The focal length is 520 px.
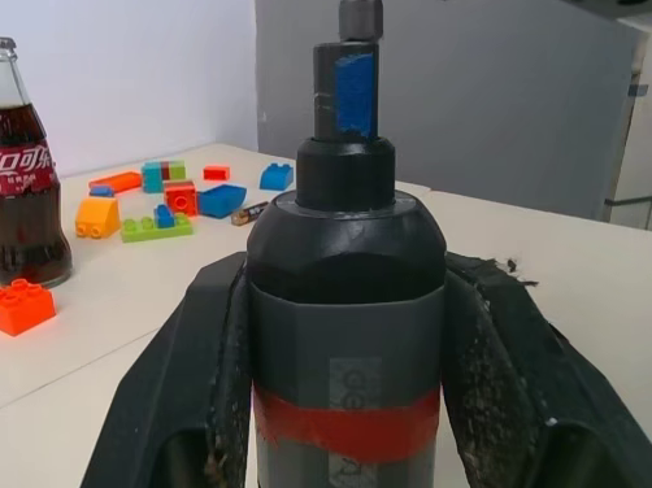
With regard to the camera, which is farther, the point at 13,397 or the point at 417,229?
the point at 13,397

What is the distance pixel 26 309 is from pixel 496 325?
0.352 metres

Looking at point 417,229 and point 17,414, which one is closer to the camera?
point 417,229

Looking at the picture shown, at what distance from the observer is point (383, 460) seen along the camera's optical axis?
85 mm

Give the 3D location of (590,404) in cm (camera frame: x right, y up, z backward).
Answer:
(3.2, -1.9, -6.4)

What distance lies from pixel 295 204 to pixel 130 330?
29.6 centimetres

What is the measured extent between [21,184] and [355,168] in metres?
0.364

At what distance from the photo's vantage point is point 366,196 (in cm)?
8.1

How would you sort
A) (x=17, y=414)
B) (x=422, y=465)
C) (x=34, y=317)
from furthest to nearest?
1. (x=34, y=317)
2. (x=17, y=414)
3. (x=422, y=465)

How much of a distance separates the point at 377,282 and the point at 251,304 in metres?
0.022

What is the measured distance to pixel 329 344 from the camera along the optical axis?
0.079 metres

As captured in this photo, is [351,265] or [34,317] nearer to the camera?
[351,265]

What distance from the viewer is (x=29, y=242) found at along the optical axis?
14.92 inches

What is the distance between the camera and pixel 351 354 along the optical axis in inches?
3.10

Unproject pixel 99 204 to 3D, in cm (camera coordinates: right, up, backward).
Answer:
(-22.8, 4.0, -50.0)

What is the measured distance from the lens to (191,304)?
0.247ft

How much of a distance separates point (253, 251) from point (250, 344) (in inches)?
0.64

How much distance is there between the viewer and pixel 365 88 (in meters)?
0.080

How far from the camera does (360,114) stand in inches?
3.17

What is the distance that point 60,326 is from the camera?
346mm

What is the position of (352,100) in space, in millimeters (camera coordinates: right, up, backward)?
(4, 23, -80)

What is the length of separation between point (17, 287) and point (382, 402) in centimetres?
35.1

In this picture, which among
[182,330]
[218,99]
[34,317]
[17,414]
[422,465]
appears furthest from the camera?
[218,99]
